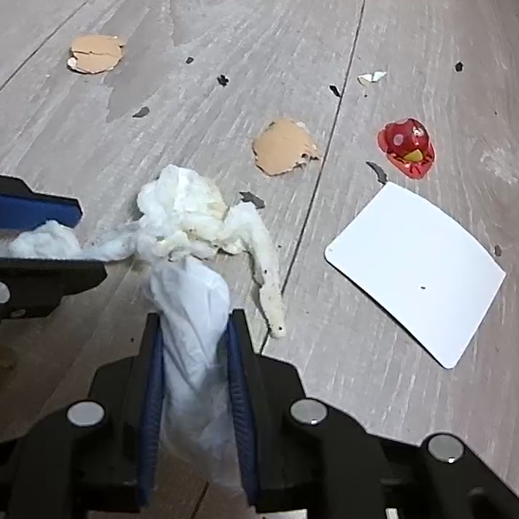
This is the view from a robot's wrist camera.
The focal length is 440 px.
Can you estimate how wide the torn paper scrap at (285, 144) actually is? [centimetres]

~2.7 cm

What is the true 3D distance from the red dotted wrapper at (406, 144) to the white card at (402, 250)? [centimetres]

~5.4 cm

